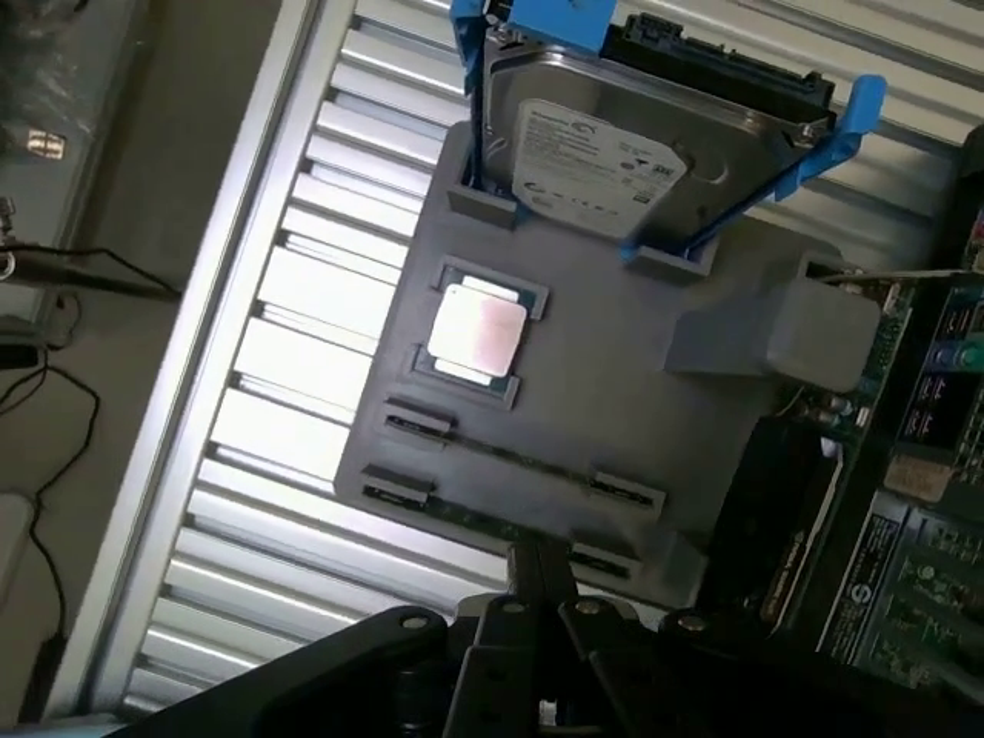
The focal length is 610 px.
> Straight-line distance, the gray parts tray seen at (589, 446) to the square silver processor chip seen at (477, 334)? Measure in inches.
3.2
